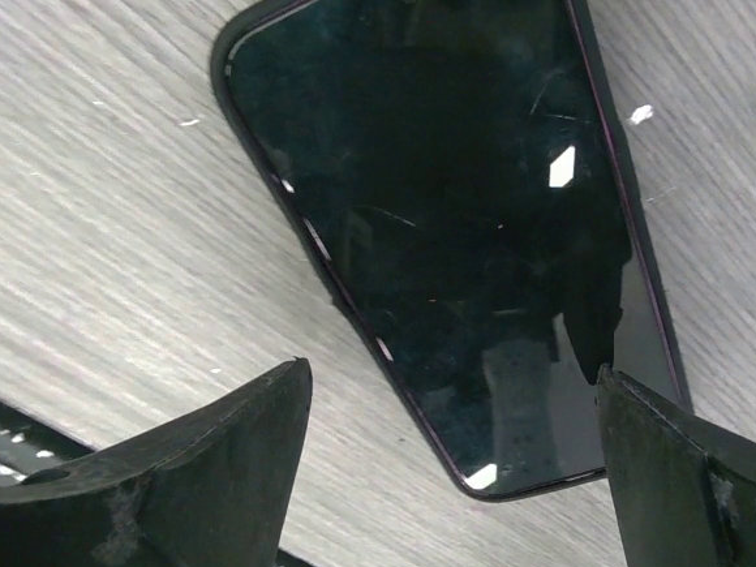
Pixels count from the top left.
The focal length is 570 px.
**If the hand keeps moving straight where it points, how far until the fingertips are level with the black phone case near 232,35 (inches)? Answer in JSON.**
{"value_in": 1.1}

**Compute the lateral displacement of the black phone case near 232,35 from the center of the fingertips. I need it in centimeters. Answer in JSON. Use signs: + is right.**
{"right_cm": -4.2}

